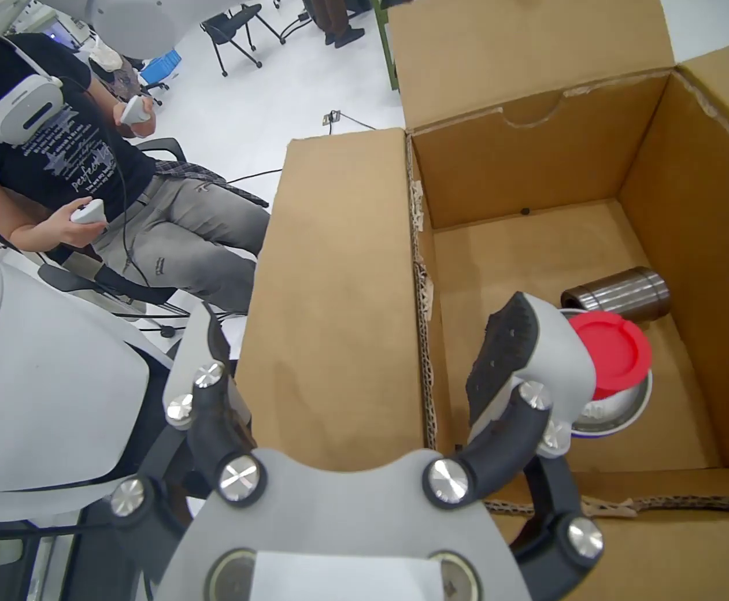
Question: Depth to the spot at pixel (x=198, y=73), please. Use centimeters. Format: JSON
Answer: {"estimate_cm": 282.1}

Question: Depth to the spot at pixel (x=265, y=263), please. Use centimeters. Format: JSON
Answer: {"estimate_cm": 21.7}

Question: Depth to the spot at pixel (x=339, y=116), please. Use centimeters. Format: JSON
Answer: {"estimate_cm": 174.3}

